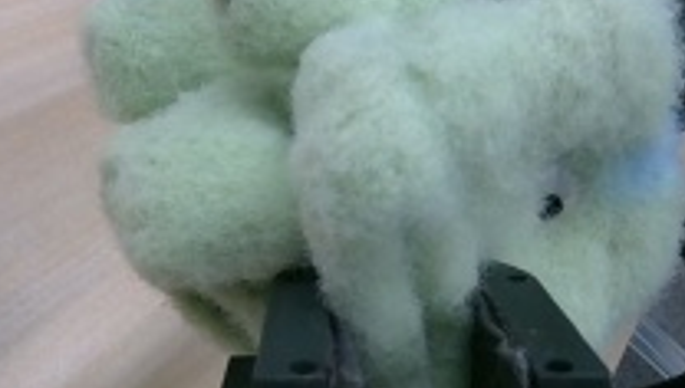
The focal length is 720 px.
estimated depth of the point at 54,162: 0.201 m
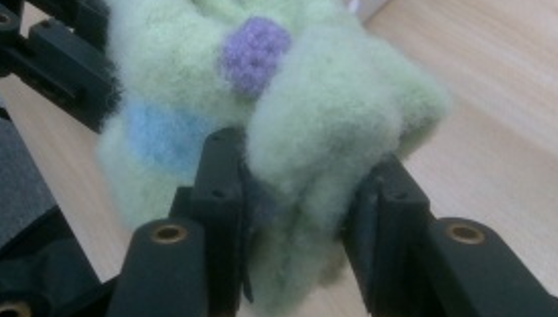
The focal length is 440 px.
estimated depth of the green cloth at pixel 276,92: 0.083 m
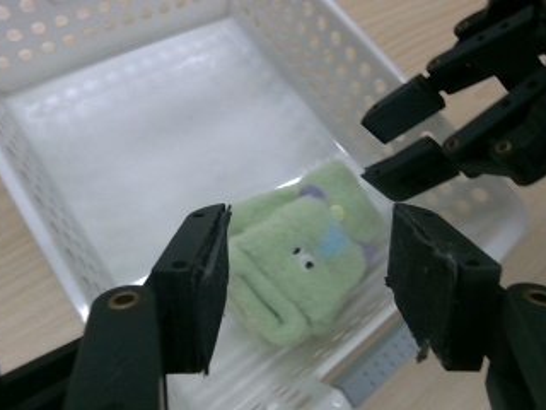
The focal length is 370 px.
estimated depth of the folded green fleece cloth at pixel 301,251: 0.205 m
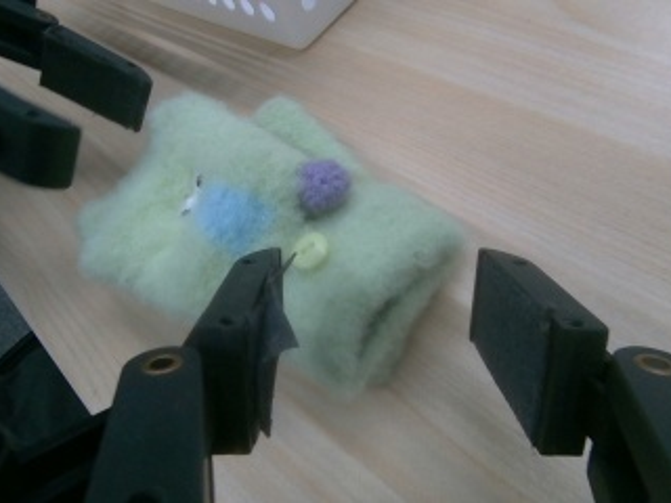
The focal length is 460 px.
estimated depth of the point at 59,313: 0.192 m
